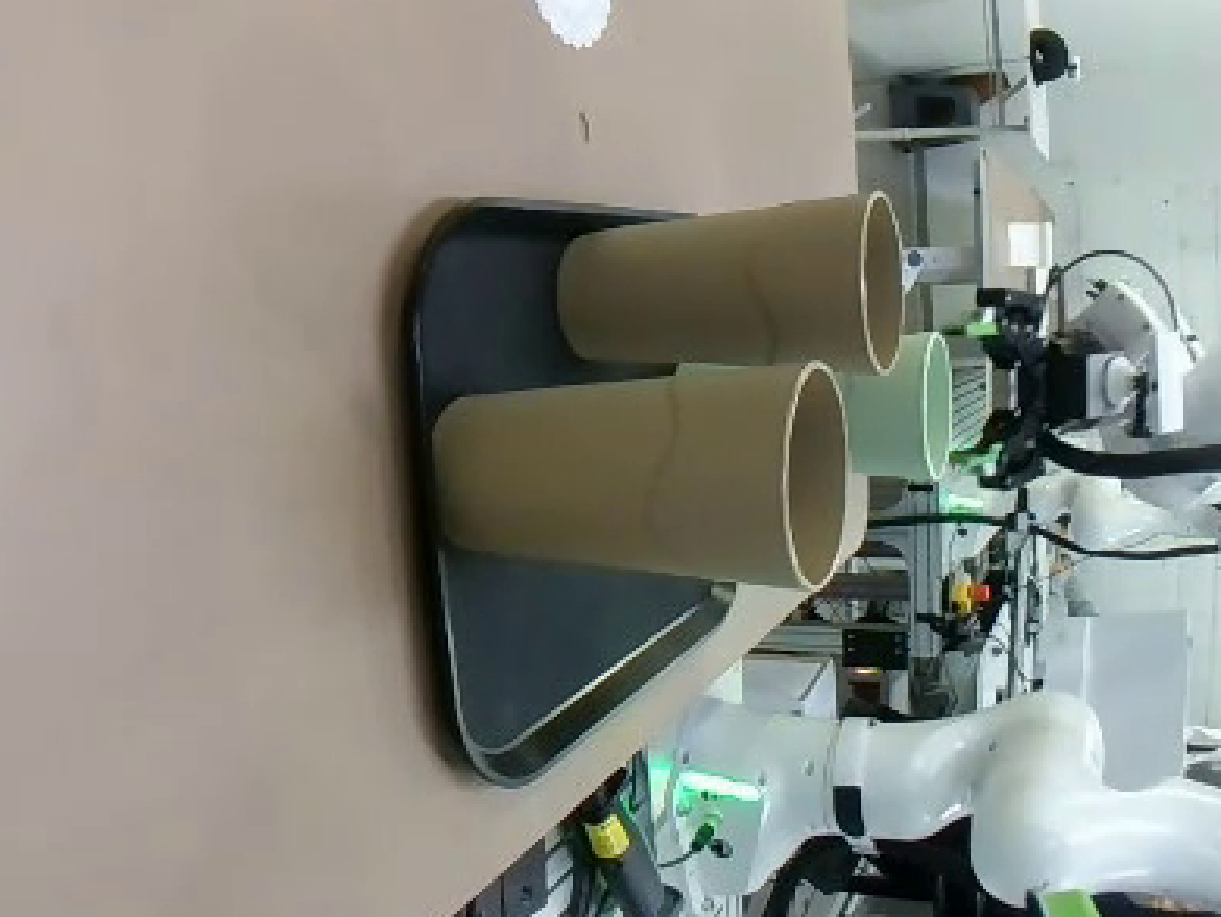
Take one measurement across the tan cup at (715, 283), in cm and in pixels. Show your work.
Actual span ≈ 16.4 cm
Endpoints: (558, 283), (900, 283)
Span in the image = 900 - 558 = 342 px
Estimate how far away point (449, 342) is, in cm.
45.6
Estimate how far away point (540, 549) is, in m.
0.438
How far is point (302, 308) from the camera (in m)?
0.373
